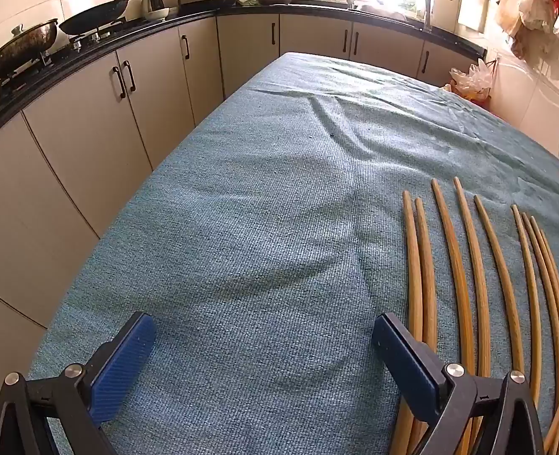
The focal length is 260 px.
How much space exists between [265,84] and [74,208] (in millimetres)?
736

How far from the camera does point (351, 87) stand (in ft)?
0.956

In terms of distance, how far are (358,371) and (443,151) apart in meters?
0.220

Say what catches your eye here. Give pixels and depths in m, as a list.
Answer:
- long brown wooden chopsticks (481, 287): 0.117 m
- blue-green woven cloth (250, 220): 0.144 m

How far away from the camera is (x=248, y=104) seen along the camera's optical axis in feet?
0.781

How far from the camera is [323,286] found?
12.2 centimetres

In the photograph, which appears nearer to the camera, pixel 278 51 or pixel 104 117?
pixel 104 117

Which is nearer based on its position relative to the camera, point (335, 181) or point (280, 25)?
point (335, 181)

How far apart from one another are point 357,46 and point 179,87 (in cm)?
88.3

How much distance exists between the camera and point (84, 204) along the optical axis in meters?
0.672

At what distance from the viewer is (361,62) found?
107.9cm

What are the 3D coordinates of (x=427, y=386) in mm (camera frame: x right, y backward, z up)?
(48, -61, -49)

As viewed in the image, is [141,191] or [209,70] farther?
[209,70]

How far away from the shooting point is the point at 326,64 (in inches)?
14.01

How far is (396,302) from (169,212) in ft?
0.444

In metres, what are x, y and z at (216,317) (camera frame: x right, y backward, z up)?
(-0.028, -0.108, -0.040)

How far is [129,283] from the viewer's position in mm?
114

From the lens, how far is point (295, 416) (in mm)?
83
